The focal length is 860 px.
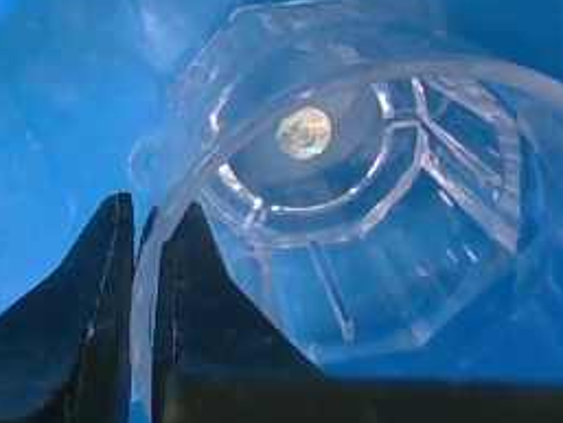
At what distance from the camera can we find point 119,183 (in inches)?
8.53

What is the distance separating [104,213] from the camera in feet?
0.43

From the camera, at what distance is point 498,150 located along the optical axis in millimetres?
214

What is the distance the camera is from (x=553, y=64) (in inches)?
8.86

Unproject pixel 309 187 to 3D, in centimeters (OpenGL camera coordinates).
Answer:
(0.7, 0.7, -22.3)

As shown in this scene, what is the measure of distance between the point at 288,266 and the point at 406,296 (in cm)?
3.2

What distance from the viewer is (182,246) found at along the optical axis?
11.7cm

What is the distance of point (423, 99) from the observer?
0.21 meters

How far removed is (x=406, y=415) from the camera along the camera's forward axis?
0.112ft

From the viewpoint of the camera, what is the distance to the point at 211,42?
0.675ft

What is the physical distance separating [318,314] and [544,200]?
0.208 feet

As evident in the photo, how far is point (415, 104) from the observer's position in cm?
21.5

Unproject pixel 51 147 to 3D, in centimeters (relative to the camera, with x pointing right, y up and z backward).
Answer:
(-5.7, 1.6, -20.9)

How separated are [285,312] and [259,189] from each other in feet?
0.11

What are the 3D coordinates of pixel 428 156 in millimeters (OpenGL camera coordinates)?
(36, 14, -221)
